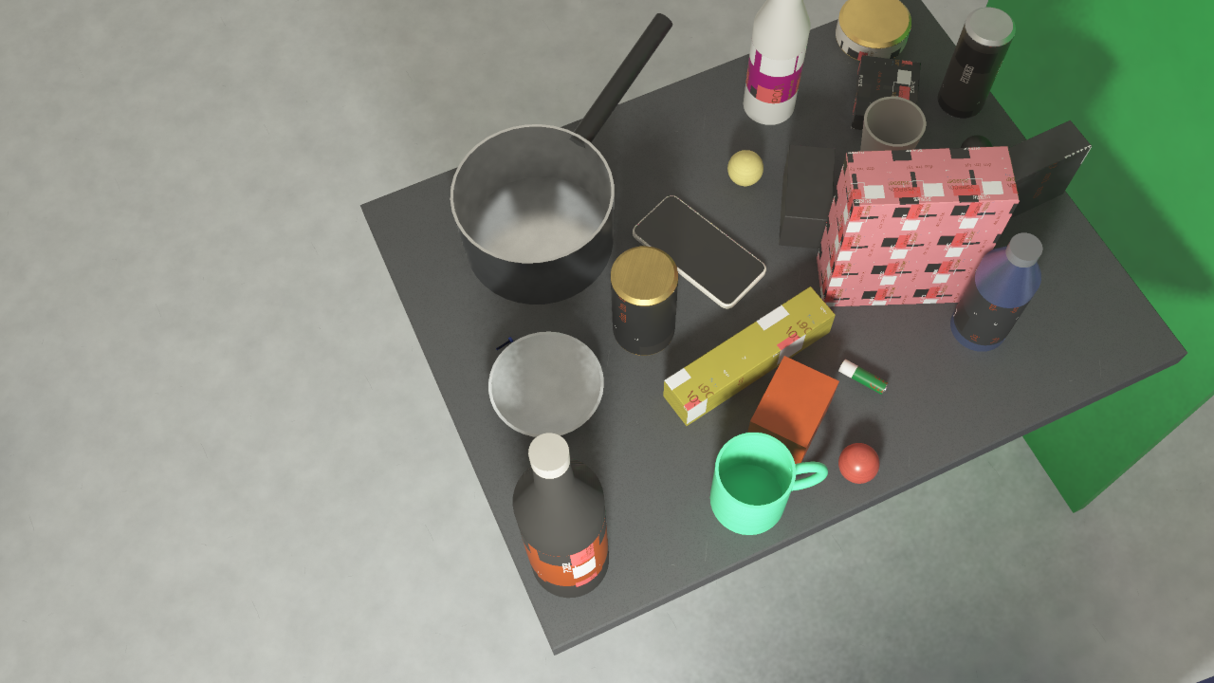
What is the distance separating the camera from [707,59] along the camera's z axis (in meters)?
2.31

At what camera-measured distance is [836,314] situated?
123.3 cm

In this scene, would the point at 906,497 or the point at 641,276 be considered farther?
the point at 906,497

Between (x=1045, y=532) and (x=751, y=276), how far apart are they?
3.018ft

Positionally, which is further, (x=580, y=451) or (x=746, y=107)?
(x=746, y=107)

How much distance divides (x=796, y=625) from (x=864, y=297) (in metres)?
0.78

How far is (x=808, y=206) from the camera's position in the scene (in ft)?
4.01

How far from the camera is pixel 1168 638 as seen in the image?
70.74 inches

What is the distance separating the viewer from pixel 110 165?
2229 mm

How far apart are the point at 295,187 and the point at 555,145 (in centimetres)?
108.4

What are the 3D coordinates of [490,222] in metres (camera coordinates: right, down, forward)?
(-0.129, -0.133, 1.288)

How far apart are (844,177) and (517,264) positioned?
33.2 cm

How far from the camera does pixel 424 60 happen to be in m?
2.32

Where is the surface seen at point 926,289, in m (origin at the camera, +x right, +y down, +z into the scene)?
(0.333, -0.054, 1.207)

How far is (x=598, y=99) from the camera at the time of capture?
48.71 inches

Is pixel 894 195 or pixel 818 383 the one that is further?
pixel 818 383

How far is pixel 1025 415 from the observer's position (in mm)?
1179
